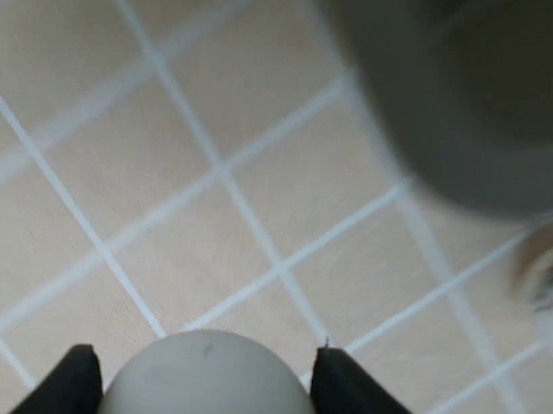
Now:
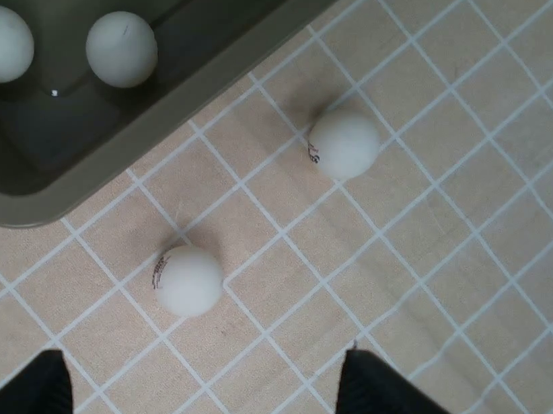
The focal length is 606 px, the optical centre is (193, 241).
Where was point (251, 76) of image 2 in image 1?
out of view
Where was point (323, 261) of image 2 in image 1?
out of view
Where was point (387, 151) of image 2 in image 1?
out of view
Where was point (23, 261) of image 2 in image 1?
[311, 225]
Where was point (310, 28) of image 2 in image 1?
out of view
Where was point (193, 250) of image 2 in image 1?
out of view
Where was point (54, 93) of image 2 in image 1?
out of view
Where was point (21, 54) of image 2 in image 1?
out of view
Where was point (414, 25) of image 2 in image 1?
out of view
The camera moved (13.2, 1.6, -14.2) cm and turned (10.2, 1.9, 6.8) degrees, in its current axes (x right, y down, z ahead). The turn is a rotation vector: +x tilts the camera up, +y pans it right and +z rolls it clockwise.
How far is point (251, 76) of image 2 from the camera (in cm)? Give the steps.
In image 1: out of view, so can't triangulate
Depth by eye ≈ 36.9 cm
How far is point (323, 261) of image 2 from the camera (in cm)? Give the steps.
In image 1: out of view, so can't triangulate
Depth by eye ≈ 37.0 cm
